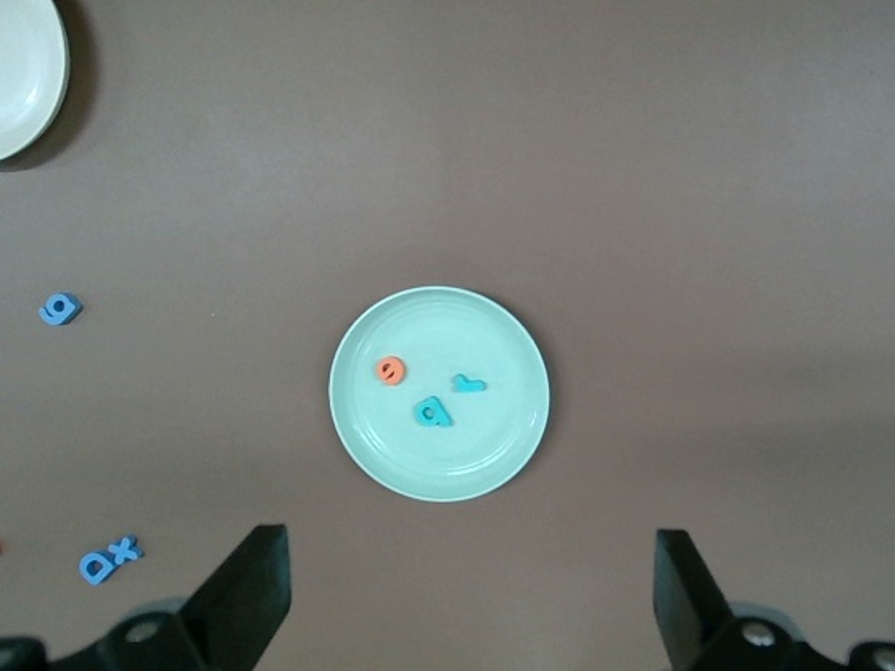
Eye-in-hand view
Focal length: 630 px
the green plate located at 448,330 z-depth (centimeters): 57
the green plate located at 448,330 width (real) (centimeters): 20
